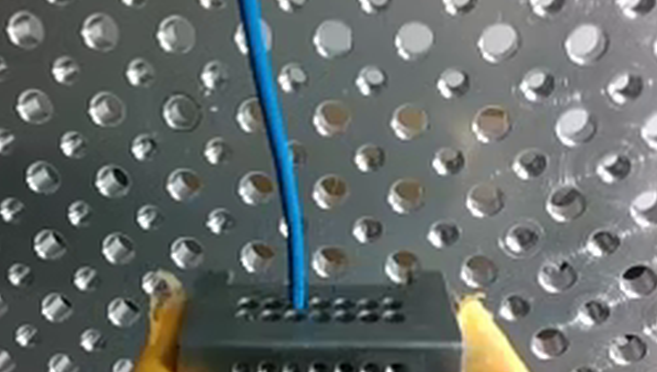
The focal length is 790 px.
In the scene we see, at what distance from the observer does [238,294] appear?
13.7 centimetres

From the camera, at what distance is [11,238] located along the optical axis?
0.226 metres

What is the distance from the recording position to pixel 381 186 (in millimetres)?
208

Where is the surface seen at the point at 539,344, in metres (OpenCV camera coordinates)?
(0.058, 0.044, 0.218)

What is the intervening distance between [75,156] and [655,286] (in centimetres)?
15.8

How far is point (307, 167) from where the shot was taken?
20.9cm

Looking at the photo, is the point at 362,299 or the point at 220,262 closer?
the point at 362,299

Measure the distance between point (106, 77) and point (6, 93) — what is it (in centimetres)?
2.9

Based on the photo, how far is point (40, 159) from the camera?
21.7 cm

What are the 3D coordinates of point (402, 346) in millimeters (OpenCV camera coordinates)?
(11, 25, 122)

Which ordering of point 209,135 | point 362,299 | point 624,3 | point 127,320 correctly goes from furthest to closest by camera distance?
point 127,320
point 209,135
point 624,3
point 362,299

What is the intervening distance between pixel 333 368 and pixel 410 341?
0.013 metres

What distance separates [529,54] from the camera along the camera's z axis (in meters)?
0.195

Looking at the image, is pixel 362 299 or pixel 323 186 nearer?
pixel 362 299

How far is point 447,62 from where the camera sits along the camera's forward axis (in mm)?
197

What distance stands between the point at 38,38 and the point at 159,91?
0.035 metres

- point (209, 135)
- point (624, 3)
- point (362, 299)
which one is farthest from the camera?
point (209, 135)

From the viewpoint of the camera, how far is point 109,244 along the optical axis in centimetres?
22.4

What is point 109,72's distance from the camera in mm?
208

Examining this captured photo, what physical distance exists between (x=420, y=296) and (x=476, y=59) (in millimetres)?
82

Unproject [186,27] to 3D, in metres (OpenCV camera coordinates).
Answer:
(-0.036, -0.040, 0.203)

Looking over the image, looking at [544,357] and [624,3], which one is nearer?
[624,3]
